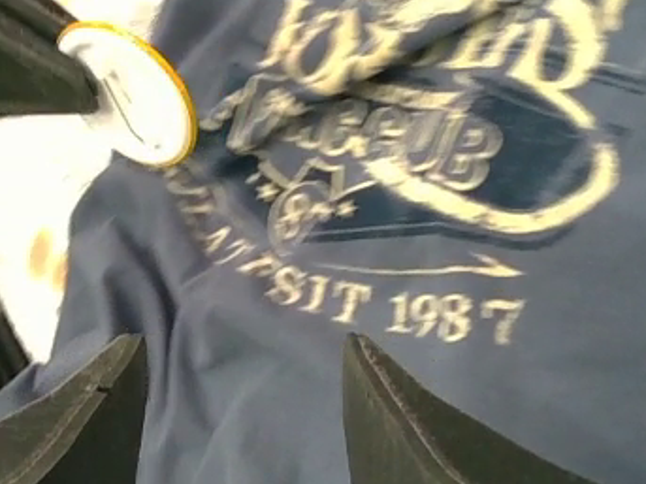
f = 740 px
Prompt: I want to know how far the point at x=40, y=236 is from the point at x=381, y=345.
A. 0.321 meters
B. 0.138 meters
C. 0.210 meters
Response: A.

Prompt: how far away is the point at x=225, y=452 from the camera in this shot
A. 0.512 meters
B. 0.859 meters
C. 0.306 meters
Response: C.

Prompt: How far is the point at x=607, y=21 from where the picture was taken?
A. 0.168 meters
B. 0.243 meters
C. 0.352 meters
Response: B.

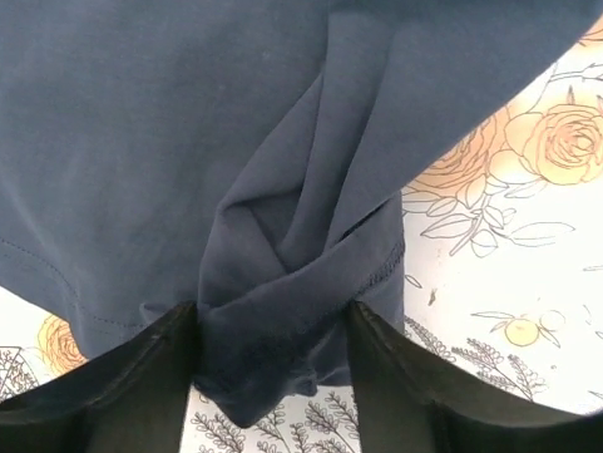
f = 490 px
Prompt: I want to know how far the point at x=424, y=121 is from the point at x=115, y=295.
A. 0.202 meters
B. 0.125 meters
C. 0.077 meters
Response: B.

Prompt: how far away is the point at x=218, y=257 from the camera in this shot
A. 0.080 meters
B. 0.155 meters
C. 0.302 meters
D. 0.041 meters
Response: B.

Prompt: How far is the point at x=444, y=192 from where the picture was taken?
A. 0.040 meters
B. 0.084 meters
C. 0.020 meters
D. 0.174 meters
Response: D.

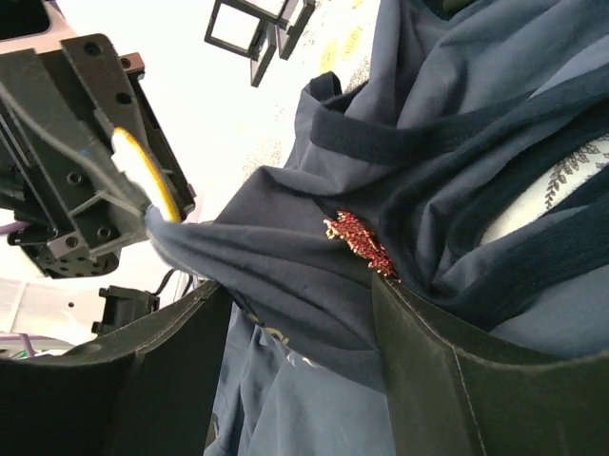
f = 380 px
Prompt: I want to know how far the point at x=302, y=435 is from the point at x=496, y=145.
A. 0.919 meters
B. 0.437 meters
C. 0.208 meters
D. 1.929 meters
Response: C.

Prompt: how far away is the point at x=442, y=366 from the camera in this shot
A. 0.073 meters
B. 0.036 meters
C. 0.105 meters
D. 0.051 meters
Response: A.

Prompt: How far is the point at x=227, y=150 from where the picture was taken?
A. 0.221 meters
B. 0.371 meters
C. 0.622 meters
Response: C.

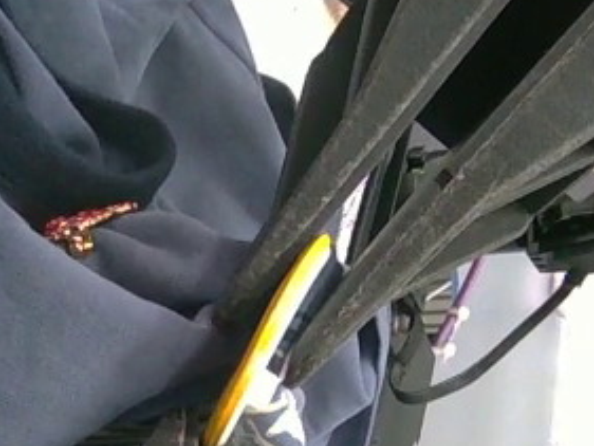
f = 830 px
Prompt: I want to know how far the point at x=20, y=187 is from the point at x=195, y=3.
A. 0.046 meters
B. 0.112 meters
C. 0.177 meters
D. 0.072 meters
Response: B.

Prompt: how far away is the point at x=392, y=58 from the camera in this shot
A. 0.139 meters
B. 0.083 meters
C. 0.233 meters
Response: A.

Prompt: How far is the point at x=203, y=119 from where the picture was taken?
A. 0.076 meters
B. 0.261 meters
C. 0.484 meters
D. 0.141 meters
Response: B.

